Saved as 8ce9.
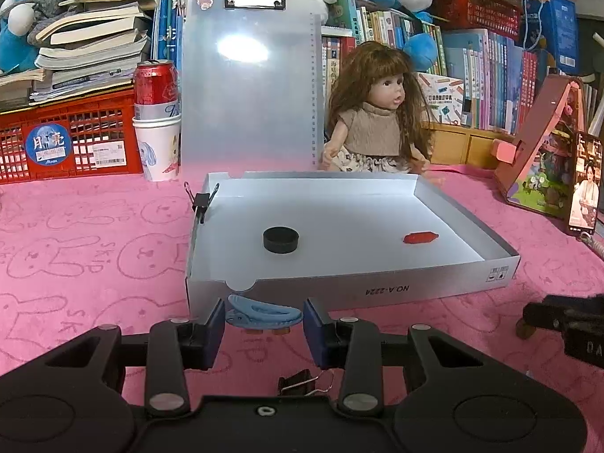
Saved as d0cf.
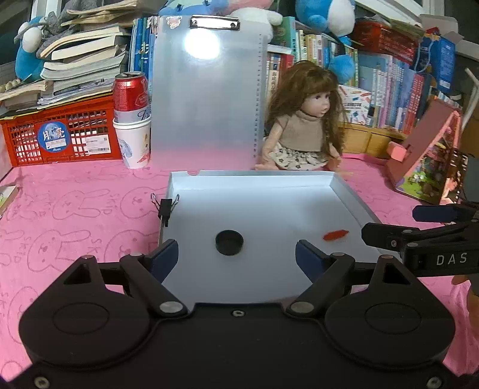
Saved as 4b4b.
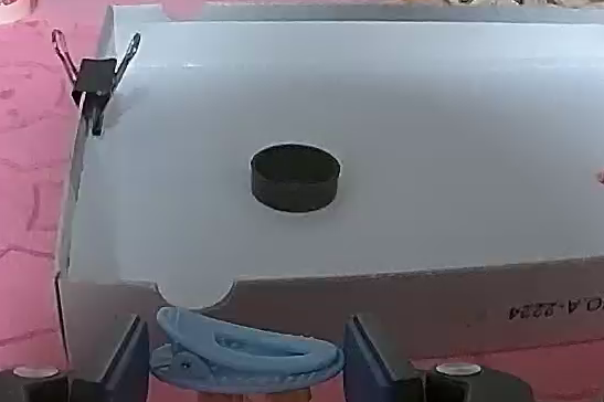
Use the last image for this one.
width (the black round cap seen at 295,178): 3.4 centimetres
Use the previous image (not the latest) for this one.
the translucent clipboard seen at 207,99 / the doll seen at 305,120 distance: 20.1 centimetres
